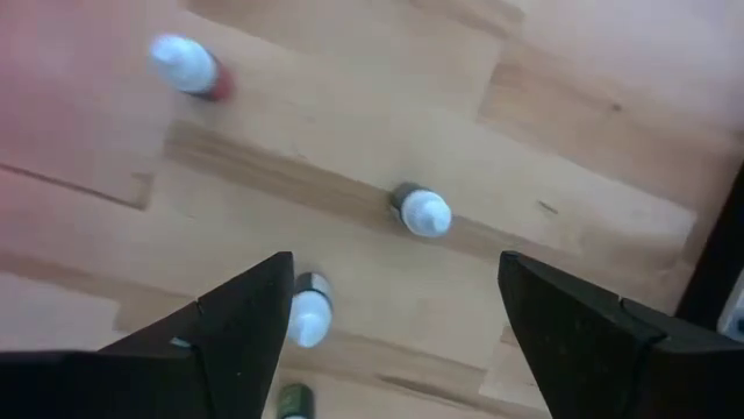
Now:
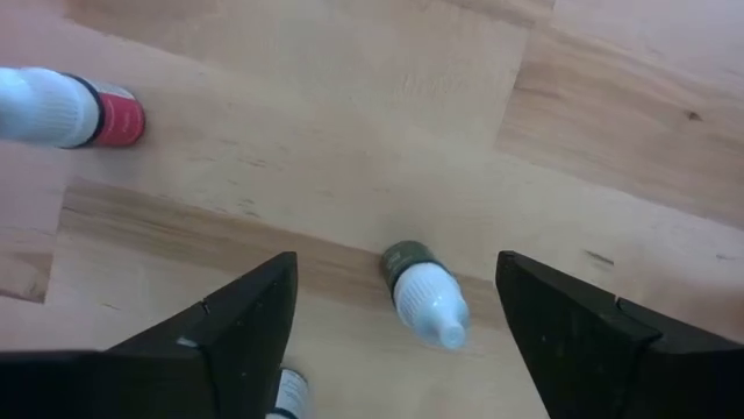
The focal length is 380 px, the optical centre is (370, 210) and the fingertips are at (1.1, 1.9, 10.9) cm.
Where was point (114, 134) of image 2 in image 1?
[219, 88]
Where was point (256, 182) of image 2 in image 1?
[306, 133]
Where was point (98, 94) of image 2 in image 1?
[217, 59]
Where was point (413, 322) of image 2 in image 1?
[414, 224]
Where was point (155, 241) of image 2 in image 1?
[228, 170]
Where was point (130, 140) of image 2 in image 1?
[223, 95]
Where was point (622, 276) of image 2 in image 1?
[563, 222]
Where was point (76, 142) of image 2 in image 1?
[198, 89]
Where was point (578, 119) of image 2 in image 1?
[536, 105]
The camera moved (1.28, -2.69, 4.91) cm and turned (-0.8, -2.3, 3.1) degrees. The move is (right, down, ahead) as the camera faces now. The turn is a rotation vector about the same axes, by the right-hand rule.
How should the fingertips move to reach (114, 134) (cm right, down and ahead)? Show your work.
In image 1: (219, 88)
Lens distortion: small
Corrected for the turn = (219, 88) rotated by (0.8, 2.3, -3.1) degrees = (229, 92)
Shift in x = 229 - 114 = 115 px
Pixels from centre = 229 - 370 = -141 px
Depth = (focal length * move right - pixels from centre * move ahead) / shift = (380 * 1.28 - (-141) * 4.91) / 115 = (486.4 - (-692.31)) / 115 = 1178.71 / 115 = 10.2 cm
Right of the camera = (x - centre x) * depth / focal length = (114 - 370) * 10.2 / 380 = -6.9 cm
Down from the camera = (y - centre y) * depth / focal length = (134 - 210) * 10.2 / 380 = -2.0 cm
From the fingertips = (right, down, depth) - fingertips = (-6.9, -2.0, 10.2) - (1.1, 1.9, 10.9) = (-8.0, -3.9, -0.7) cm
Is that point where the fingertips would close? no
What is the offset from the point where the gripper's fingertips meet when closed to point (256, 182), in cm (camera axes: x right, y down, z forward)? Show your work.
In image 1: (306, 133)
Lens distortion: small
Corrected for the turn = (306, 133) rotated by (0.8, 2.3, -3.1) degrees = (317, 131)
Shift in x = 317 - 256 = 61 px
Pixels from centre = 317 - 370 = -53 px
Depth = (focal length * move right - pixels from centre * move ahead) / shift = (380 * 1.28 - (-53) * 4.91) / 61 = (486.4 - (-260.23)) / 61 = 746.63 / 61 = 12.2 cm
Right of the camera = (x - centre x) * depth / focal length = (256 - 370) * 12.2 / 380 = -3.7 cm
Down from the camera = (y - centre y) * depth / focal length = (182 - 210) * 12.2 / 380 = -0.9 cm
From the fingertips = (right, down, depth) - fingertips = (-3.7, -0.9, 12.2) - (1.1, 1.9, 10.9) = (-4.8, -2.8, 1.3) cm
Is that point where the fingertips would close? no
